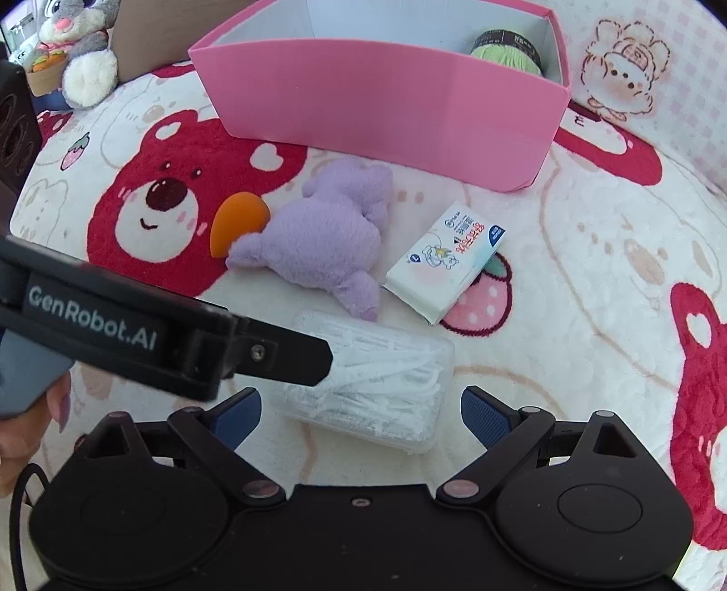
Say which is more distant from the camera: the point at <445, 366> or the point at <550, 197>. The point at <550, 197>
depth of the point at <342, 321>
Report lengths in cm. No need to be exact. Say it as you would aloud. Nineteen centimetres
Can you see a tissue pack? (yes/no) Yes
Where along the depth axis is the orange teardrop sponge, counting from the camera? Report lengths in cm. No need to be exact. Say it as you would aloud. Twenty-two centimetres
What depth would a depth sensor at the camera report for the purple plush toy? Report lengths in cm. No need to be exact. Say it as you would aloud. Twenty centimetres
